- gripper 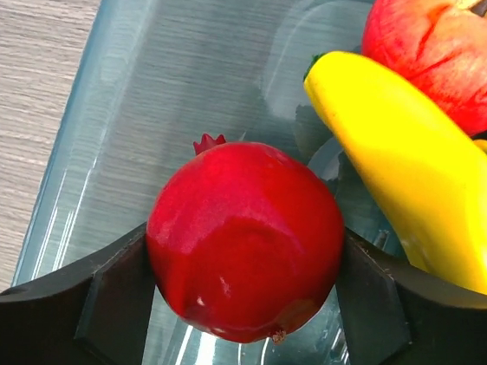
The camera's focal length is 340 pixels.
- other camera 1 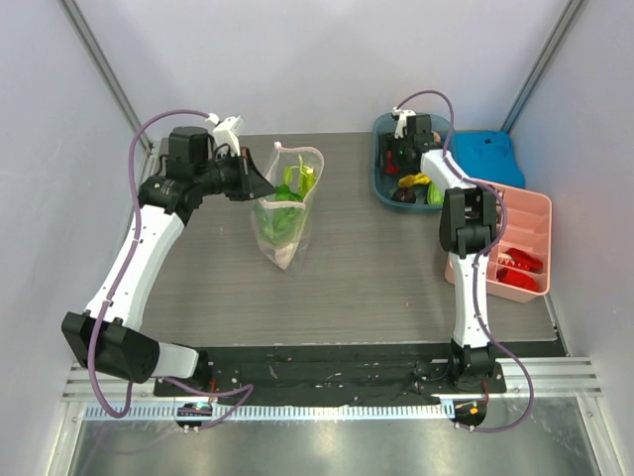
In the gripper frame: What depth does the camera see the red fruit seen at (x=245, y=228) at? Approximately 103 millimeters.
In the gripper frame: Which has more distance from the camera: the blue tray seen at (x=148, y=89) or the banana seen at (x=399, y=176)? The blue tray.
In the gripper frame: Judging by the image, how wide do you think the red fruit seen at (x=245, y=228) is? Approximately 67 millimeters.
